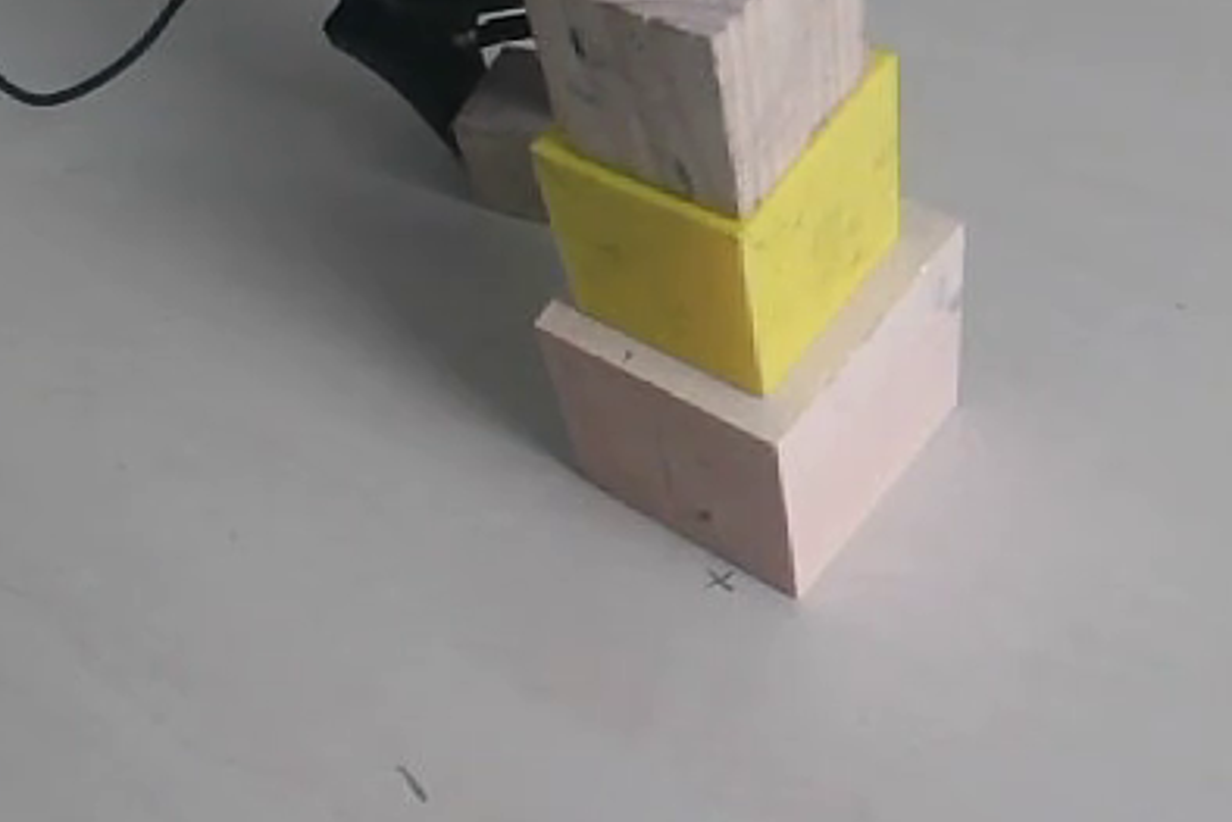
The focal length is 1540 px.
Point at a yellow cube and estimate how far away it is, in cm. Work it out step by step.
Location: (733, 295)
Edges: (570, 283), (898, 205)
Span in pixels = √((898 - 570)² + (283 - 205)²) = 337 px
Actual span ≈ 8.2 cm
Distance from the camera = focal length · actual span / span in pixels = 1540 · 8.2 / 337 = 37.5 cm
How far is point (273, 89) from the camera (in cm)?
60.8
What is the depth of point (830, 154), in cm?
34.3
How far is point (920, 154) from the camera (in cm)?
51.9
